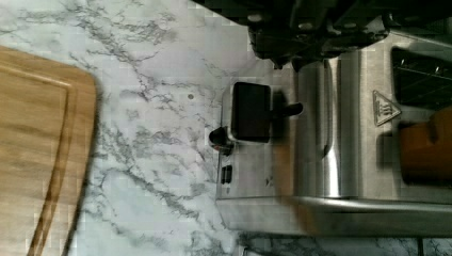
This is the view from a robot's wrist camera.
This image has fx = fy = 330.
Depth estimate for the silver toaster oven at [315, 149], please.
19.4 centimetres

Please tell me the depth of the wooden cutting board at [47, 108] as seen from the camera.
29.8 centimetres

